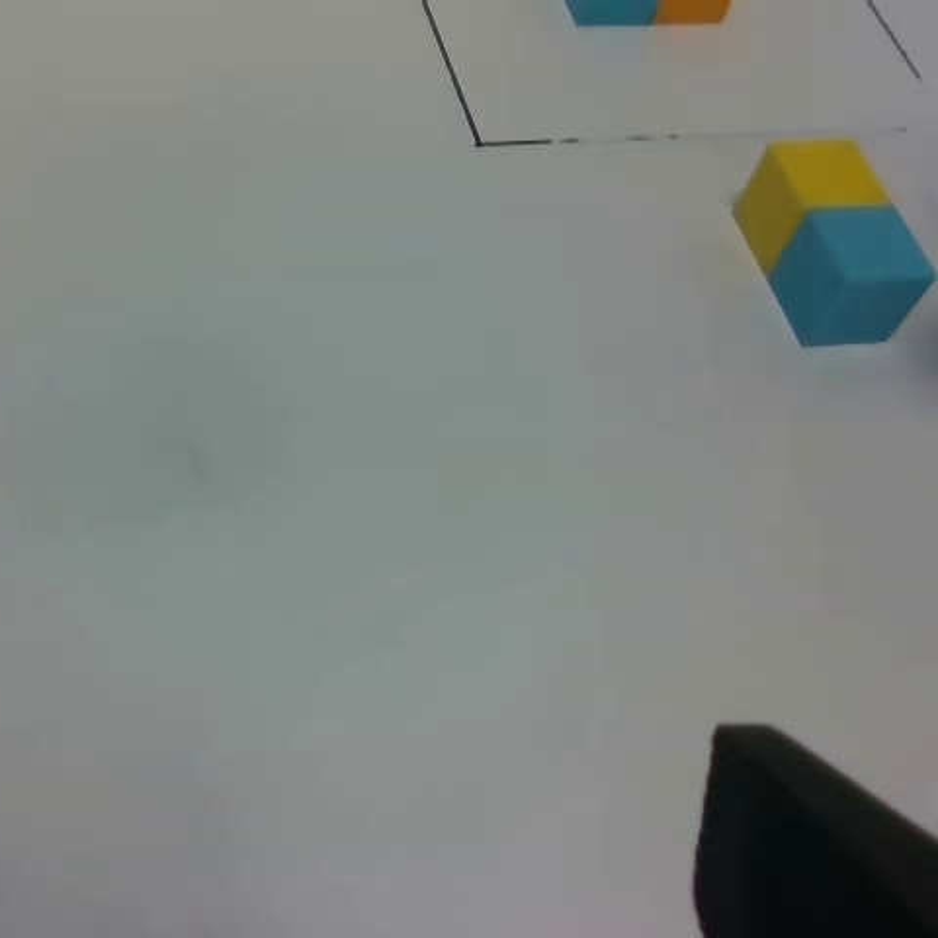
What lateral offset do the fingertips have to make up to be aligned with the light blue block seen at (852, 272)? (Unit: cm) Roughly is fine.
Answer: About 20 cm to the right.
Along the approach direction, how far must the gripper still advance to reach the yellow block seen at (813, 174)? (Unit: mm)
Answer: Estimated 392 mm.
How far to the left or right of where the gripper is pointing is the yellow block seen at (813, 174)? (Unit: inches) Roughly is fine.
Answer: It comes to 8 in to the right.
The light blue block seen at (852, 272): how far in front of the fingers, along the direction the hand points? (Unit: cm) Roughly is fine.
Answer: 34 cm ahead.
